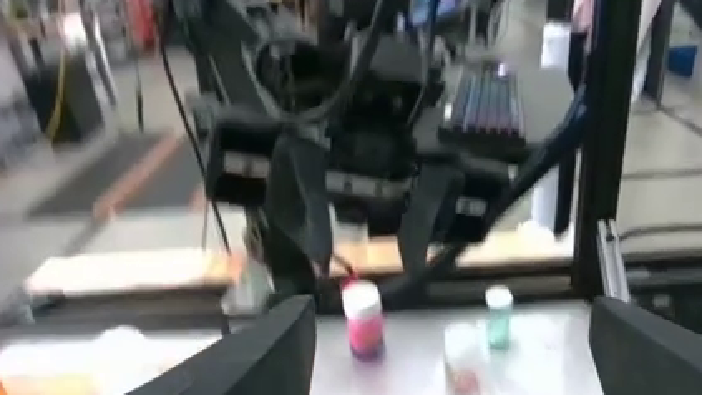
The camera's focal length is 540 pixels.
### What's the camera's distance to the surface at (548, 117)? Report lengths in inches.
39.3

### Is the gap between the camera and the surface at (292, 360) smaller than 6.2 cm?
No.

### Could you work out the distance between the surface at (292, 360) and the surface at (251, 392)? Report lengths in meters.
0.017

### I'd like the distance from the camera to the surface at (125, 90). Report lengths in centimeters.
482.6

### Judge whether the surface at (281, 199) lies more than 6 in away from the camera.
Yes.

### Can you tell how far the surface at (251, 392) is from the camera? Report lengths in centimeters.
7.3

